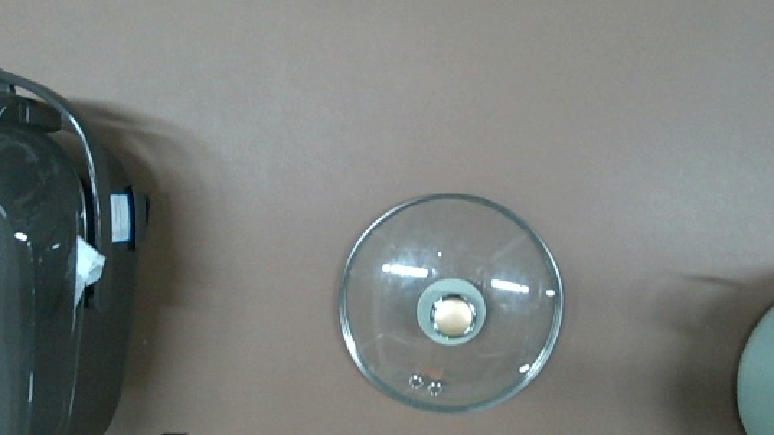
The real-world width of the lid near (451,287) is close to 23.9 centimeters.
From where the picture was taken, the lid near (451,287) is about 57.4 centimeters away.
